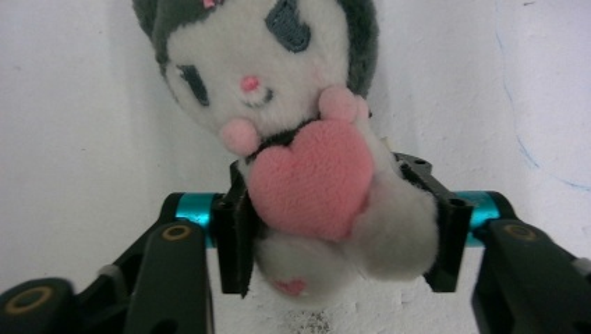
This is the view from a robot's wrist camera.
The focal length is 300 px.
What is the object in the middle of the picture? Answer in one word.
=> Plushie
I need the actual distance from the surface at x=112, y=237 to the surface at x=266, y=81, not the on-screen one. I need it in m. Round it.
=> 0.10 meters
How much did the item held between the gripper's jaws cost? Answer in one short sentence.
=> I can't tell its price from the photo.
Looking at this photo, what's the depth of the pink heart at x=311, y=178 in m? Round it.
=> Estimated at 0.07 meters.
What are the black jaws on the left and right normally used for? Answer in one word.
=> Gripping
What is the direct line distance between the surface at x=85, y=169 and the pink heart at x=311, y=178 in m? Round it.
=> Looks like 0.10 meters.
